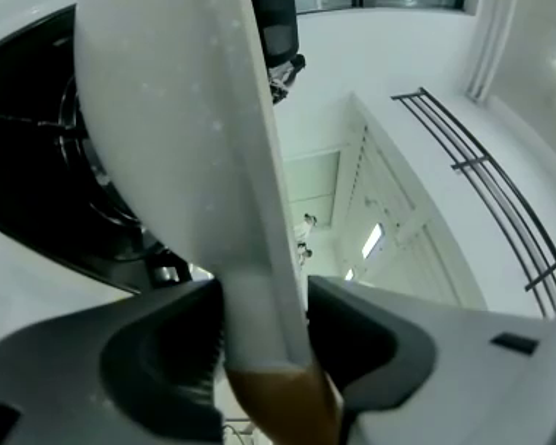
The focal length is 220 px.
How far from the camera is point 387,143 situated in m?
2.482

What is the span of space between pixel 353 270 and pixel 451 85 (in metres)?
4.426

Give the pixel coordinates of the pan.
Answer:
[178, 88]

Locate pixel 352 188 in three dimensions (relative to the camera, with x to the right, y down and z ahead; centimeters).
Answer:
(167.8, -71.4, 479.5)

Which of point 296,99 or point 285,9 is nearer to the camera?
point 285,9

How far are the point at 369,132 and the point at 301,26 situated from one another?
1.910 meters

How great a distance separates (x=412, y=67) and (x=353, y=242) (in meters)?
4.035

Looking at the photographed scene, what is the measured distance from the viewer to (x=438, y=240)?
222.7 cm

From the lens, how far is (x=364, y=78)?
261.2cm

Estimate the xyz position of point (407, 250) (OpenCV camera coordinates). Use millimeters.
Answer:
(1820, 449, 2939)

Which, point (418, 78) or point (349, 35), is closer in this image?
point (349, 35)

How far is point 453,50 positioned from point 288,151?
10.706 ft

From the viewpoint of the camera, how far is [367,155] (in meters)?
3.524

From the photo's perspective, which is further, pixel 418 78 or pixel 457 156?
pixel 418 78

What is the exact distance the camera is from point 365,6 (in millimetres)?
1860

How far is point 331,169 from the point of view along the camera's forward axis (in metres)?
4.394

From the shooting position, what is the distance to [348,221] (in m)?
5.633

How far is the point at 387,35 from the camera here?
208.0 cm
